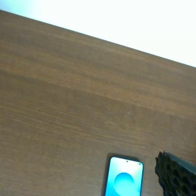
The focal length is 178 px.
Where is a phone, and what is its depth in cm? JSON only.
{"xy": [125, 178], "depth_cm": 36.6}
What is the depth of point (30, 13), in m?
0.42
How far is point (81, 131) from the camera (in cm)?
38.7
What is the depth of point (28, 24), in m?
0.43
